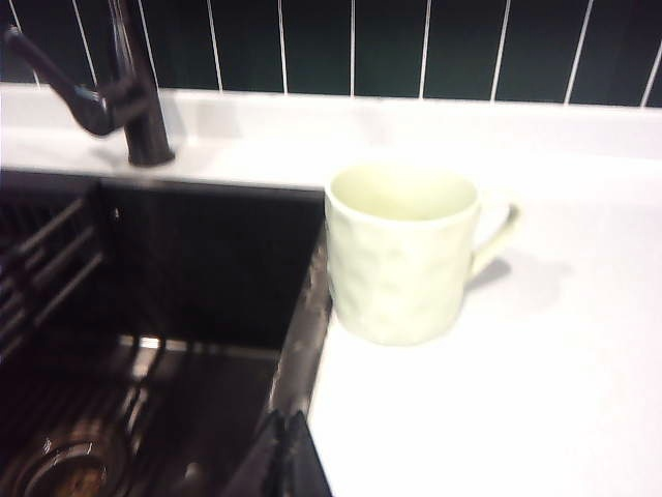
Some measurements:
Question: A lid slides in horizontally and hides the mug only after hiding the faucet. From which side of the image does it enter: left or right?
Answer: Left.

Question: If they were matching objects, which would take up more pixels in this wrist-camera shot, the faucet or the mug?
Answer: The mug.

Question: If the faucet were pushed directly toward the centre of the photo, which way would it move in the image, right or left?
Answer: Right.

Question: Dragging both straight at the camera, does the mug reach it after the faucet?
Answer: No.

